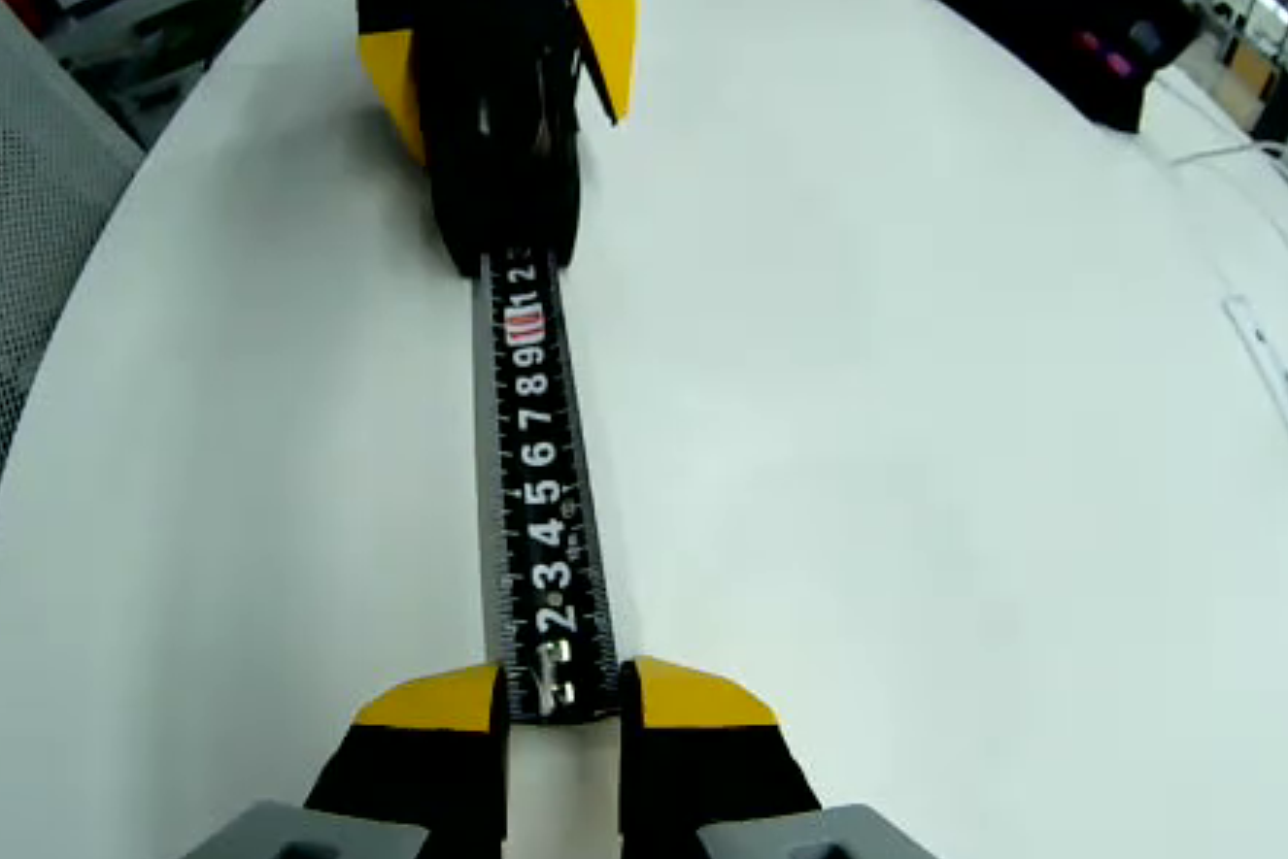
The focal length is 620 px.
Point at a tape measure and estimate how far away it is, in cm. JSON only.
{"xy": [549, 607], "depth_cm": 12.4}
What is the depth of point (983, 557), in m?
0.135
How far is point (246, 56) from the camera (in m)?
0.340
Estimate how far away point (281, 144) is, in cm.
26.2
